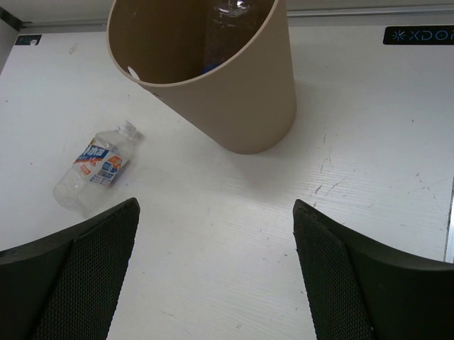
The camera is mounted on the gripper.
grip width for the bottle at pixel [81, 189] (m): 0.074
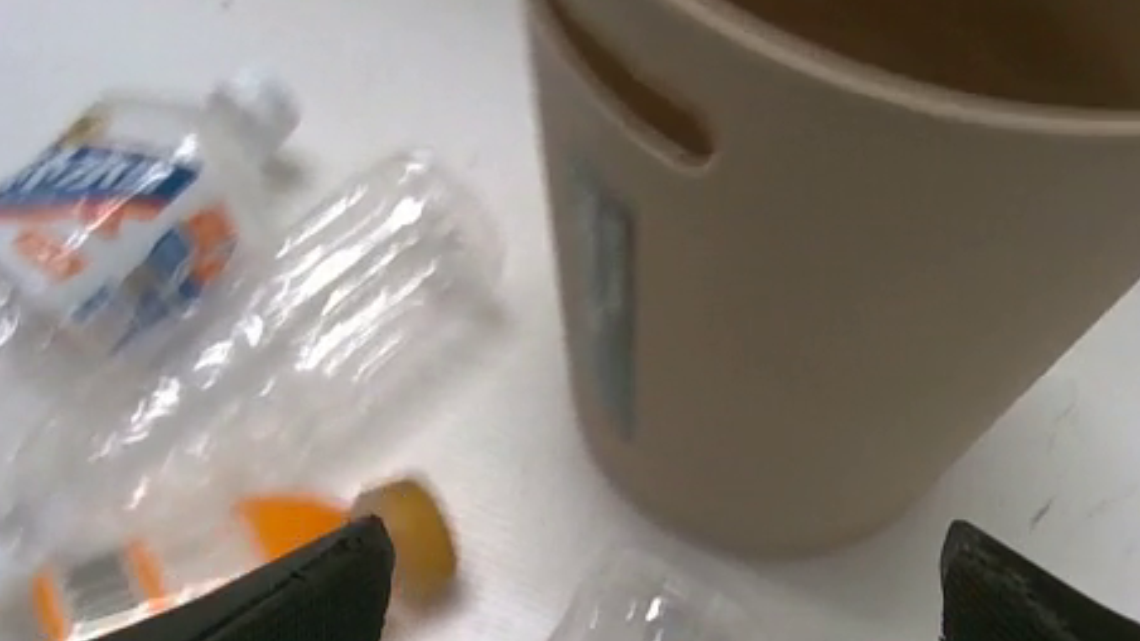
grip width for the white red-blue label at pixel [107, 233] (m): 0.072
